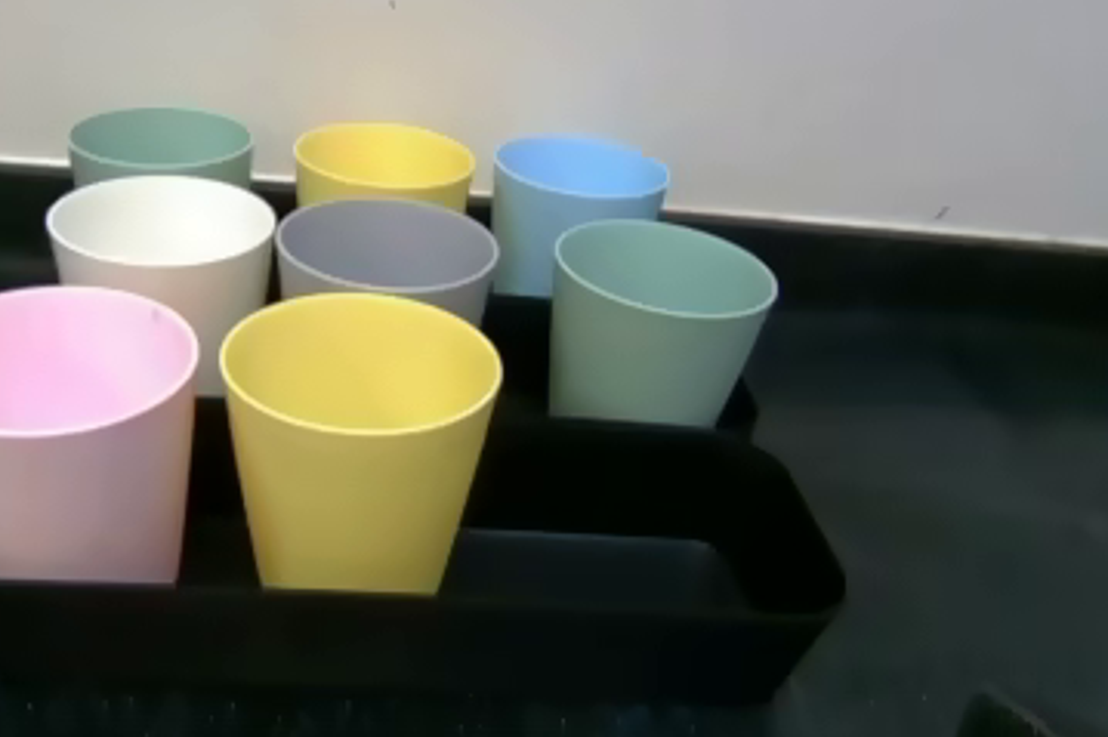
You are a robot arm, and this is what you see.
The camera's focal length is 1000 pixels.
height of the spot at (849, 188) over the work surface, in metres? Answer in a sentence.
Its height is 0.069 m.
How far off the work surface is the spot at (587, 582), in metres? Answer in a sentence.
It's 0.000 m up.
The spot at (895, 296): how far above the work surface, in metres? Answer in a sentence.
It's 0.018 m up.
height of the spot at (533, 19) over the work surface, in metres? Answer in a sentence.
It's 0.135 m up.
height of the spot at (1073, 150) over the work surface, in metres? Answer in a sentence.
Its height is 0.097 m.
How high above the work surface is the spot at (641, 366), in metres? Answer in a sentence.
It's 0.066 m up.
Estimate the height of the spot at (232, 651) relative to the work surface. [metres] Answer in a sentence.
Its height is 0.021 m.
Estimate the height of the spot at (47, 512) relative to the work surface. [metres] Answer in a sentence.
Its height is 0.065 m.
